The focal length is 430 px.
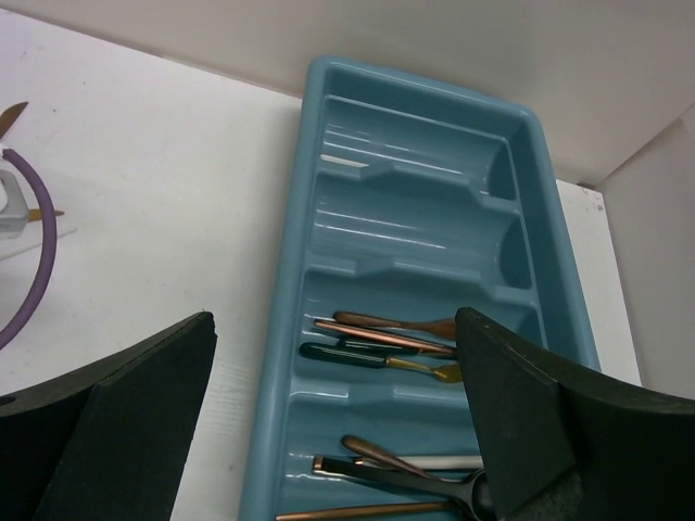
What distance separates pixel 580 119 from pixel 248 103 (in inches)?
17.33

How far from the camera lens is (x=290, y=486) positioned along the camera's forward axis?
1.132 ft

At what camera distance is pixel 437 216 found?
50.1 centimetres

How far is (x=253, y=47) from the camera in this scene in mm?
535

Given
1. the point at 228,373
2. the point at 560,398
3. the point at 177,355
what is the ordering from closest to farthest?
the point at 560,398 < the point at 177,355 < the point at 228,373

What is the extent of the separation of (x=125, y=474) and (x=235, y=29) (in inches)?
21.55

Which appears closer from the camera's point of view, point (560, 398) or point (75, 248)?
point (560, 398)

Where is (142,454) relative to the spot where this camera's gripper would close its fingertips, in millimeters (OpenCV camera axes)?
(-42, 24, -52)

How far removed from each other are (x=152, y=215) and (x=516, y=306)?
390 mm

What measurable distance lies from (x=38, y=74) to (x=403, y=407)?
21.57 inches

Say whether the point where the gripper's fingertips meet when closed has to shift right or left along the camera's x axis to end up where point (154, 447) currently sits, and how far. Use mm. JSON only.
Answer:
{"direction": "left", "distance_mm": 42}

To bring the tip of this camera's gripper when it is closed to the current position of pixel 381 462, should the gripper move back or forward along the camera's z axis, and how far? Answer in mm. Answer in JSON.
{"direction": "forward", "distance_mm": 217}

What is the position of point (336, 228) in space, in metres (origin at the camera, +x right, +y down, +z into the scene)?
(-0.015, -0.038, 0.476)

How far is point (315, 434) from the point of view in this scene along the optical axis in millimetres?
367

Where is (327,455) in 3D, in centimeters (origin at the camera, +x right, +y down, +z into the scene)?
(-1.9, 16.4, 36.5)

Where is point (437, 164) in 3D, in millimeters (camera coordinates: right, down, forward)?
(114, -129, 560)

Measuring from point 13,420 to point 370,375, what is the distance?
1.205 feet

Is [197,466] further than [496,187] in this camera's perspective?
No

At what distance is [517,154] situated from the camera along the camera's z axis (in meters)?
0.535

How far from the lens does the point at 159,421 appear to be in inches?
4.12

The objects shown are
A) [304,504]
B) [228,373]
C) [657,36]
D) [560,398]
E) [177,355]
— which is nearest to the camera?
[560,398]

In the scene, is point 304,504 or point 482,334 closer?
point 482,334

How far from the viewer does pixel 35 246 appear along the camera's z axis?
40.1cm

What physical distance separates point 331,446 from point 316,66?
39.5 centimetres

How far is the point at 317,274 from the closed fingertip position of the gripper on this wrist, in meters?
0.258

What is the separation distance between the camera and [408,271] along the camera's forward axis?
40.1 cm

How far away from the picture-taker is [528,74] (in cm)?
52.1
